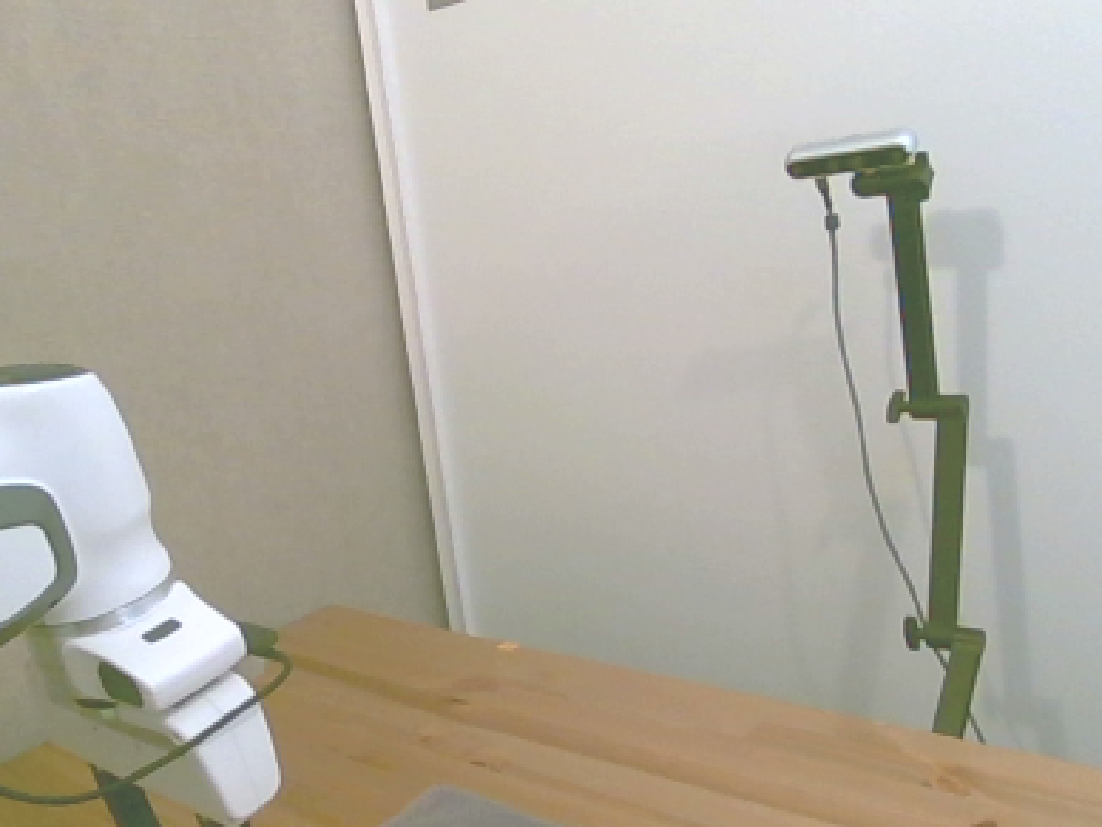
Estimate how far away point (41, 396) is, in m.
0.565
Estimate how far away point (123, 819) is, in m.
0.718
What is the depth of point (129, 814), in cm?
71.1
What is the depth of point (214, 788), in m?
0.596
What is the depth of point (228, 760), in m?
0.595
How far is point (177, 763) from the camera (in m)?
0.619
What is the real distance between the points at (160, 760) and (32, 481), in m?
0.178
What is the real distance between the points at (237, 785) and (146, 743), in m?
0.071
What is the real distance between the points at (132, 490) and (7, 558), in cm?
8.4
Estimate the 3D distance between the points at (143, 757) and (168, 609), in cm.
9.2
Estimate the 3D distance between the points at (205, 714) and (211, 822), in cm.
8.5
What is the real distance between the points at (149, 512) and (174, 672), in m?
0.093
